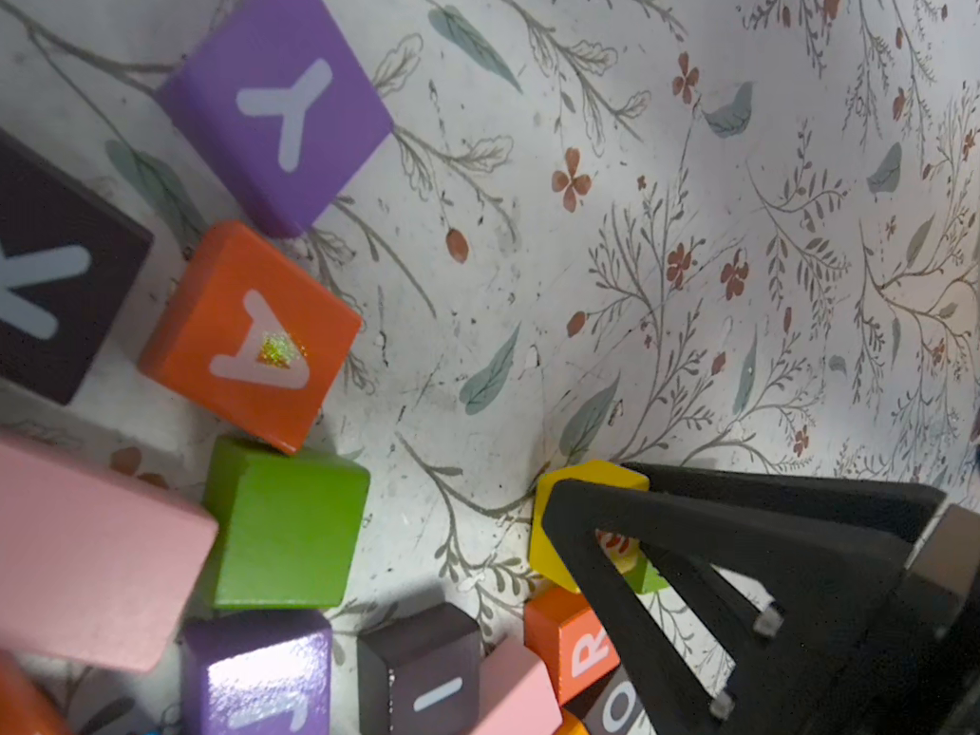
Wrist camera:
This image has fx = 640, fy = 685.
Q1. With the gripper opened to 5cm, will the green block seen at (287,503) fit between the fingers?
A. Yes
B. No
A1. A

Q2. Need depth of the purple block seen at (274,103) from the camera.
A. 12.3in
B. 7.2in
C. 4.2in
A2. C

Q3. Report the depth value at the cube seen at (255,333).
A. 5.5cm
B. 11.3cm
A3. B

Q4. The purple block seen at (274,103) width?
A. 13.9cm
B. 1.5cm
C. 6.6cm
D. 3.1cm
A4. D

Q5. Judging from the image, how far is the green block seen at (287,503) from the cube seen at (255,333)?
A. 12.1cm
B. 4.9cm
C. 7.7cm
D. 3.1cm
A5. D

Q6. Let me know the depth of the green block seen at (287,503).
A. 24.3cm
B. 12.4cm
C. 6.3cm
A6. B

